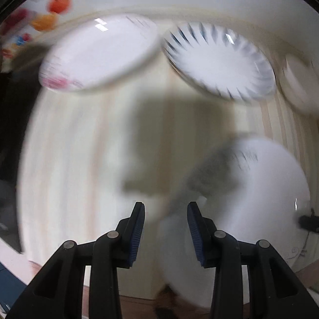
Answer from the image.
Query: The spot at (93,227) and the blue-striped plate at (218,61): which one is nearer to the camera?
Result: The closer one is the spot at (93,227).
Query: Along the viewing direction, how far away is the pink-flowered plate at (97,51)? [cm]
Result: The camera is 22.3 cm from the pink-flowered plate at (97,51).
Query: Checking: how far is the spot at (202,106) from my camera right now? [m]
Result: Close to 0.197 m.
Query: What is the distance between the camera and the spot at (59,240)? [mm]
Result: Looks like 163 mm.
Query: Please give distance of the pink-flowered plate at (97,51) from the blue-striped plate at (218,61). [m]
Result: Roughly 0.232 m in a straight line.
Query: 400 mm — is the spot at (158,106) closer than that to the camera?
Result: Yes
